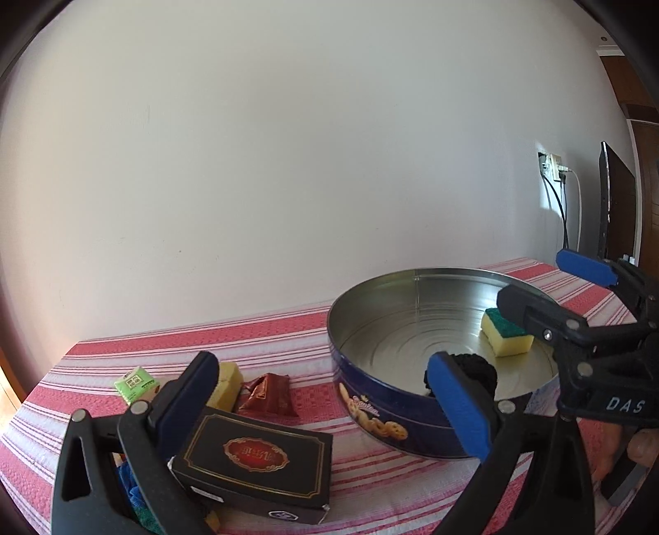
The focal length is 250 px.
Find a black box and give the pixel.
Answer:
(255, 457)

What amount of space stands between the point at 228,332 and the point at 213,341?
27 millimetres

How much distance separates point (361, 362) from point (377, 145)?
1.021 ft

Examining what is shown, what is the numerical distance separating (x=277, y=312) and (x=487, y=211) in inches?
17.56

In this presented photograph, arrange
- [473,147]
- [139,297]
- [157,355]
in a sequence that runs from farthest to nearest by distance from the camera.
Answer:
[473,147] → [139,297] → [157,355]

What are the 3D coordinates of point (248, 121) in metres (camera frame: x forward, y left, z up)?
(0.292, 0.106, 0.229)

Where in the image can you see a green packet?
(136, 384)

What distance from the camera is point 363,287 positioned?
283mm

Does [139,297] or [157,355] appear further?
[139,297]

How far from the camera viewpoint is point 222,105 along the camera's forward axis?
275 mm

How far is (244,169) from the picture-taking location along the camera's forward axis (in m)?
0.32

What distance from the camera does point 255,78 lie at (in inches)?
10.62

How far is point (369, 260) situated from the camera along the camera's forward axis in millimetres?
396

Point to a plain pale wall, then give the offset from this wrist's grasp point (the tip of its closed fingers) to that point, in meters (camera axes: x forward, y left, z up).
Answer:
[288, 144], offset (0.186, 0.050, 0.231)

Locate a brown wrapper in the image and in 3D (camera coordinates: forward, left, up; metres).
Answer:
(270,395), at (0.180, 0.041, -0.086)

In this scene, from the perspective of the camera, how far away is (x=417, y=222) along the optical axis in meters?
0.40

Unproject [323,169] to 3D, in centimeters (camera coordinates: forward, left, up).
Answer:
(33.8, 0.1, 16.3)

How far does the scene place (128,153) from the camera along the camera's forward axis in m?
0.26

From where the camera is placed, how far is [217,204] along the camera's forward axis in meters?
0.32

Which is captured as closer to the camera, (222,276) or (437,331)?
(437,331)

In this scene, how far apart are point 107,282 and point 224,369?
30.3 centimetres

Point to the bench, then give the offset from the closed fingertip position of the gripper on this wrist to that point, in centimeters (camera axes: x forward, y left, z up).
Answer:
[255, 341], offset (16.6, 8.3, -3.6)
